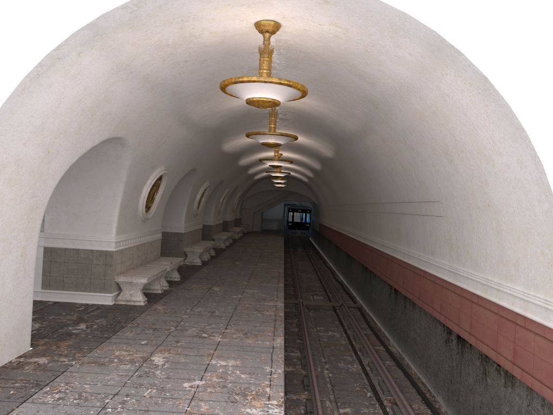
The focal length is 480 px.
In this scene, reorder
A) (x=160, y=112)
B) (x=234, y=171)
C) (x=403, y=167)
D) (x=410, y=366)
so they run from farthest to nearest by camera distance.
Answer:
1. (x=234, y=171)
2. (x=410, y=366)
3. (x=403, y=167)
4. (x=160, y=112)

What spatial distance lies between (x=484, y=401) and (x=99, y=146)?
6.73 meters

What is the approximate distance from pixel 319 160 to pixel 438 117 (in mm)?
11012

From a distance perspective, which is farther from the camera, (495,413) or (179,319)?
(179,319)

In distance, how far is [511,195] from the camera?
5.02 m

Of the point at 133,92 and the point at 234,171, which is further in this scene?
the point at 234,171

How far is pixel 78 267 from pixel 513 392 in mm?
7130

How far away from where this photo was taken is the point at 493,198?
545 centimetres

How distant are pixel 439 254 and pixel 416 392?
238 centimetres

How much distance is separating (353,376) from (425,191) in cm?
374

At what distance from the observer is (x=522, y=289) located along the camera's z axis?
16.5 ft

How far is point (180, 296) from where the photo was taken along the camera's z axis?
32.1ft

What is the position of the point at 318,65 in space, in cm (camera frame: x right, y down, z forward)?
(59, -198, 668)

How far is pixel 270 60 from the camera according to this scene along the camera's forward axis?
5.42 meters

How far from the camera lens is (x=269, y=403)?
4.74m

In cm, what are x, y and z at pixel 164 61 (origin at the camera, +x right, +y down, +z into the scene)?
(-139, -181, 593)

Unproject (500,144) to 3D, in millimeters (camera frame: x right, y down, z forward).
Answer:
(2241, -634, 4783)

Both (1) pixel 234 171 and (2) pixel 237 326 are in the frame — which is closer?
(2) pixel 237 326

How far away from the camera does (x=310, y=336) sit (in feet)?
35.6

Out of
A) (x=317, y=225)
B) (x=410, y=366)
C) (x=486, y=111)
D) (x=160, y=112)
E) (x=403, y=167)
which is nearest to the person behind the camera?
(x=486, y=111)

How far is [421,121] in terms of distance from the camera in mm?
6322

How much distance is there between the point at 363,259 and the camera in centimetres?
1494

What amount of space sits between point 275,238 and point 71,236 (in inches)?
828
